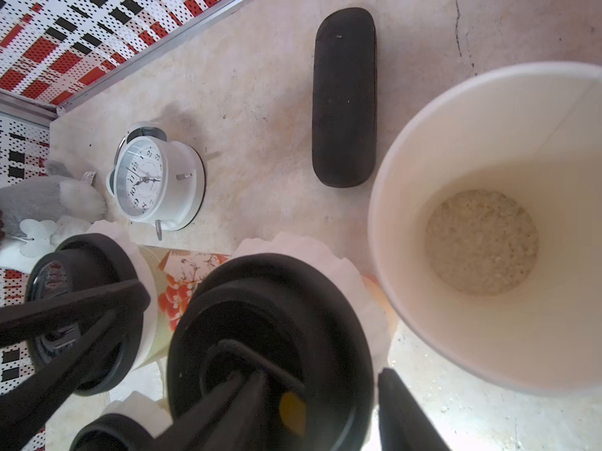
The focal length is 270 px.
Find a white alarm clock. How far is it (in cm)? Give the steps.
Pixel: (154, 181)
Edges: (116, 156), (199, 208)
Size in pixels = sqrt((199 - 116)^2 + (208 - 156)^2) = 98 px
Actual size ≈ 13.0 cm
Distance = focal length * actual size / size in pixels = 270 * 13.0 / 98 = 35.8 cm
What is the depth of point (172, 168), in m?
0.334
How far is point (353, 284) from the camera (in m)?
0.107
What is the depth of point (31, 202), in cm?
38.3
